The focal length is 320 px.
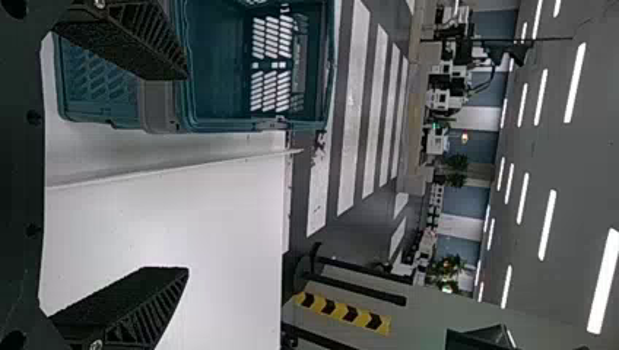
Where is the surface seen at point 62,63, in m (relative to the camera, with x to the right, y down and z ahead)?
(-0.241, -0.108, 0.305)

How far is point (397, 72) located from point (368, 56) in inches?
69.40

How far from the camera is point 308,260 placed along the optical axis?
9.057ft

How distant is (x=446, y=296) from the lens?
111.61 inches

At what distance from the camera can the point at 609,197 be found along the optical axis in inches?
138.79

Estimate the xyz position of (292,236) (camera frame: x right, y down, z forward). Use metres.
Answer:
(-0.135, 0.504, 2.514)

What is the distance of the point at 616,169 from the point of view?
3.467 m

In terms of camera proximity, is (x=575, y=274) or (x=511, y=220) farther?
(x=511, y=220)

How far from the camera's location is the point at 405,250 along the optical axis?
31.081 ft

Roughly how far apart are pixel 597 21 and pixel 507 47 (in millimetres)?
1147

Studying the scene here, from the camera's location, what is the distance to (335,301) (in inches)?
106.00

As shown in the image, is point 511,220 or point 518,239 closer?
point 518,239

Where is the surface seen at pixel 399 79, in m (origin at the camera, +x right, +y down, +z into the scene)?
(1.531, -1.613, 5.402)

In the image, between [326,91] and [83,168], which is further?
[326,91]

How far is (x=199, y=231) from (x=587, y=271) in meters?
4.967

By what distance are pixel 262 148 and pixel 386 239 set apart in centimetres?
606.1

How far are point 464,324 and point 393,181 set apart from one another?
3.971m

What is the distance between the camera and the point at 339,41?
9.295ft

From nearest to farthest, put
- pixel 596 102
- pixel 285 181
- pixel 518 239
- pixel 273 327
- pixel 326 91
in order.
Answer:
pixel 326 91 → pixel 273 327 → pixel 285 181 → pixel 596 102 → pixel 518 239

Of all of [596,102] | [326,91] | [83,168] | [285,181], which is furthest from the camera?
[596,102]

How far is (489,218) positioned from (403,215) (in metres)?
6.602

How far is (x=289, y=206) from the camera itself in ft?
7.907

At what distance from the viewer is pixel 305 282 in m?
2.760
